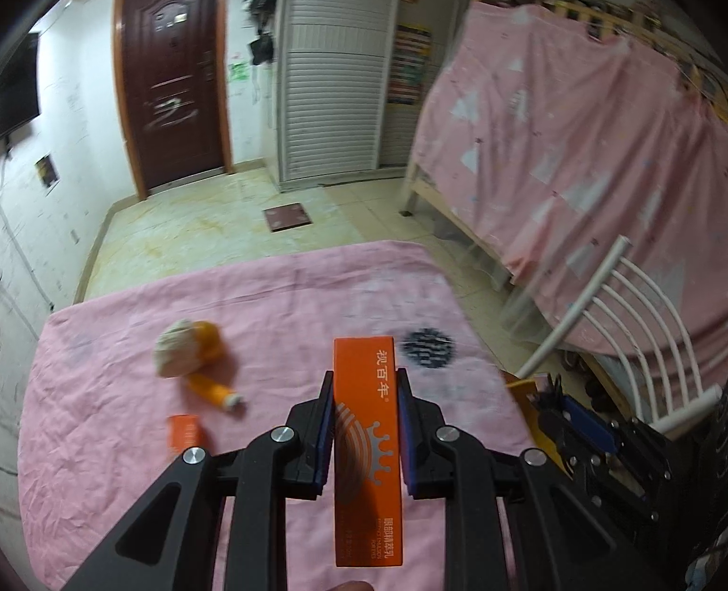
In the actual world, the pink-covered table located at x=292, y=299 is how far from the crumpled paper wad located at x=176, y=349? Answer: About 13.4cm
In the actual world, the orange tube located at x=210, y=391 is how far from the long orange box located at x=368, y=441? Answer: About 17.8cm
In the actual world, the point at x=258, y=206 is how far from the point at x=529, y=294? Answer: About 170.4cm
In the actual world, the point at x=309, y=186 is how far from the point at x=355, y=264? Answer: About 189.4cm
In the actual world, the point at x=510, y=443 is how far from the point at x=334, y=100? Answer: About 202.2cm
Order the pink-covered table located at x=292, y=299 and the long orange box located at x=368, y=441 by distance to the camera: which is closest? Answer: The long orange box
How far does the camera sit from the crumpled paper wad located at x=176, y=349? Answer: About 19.5cm
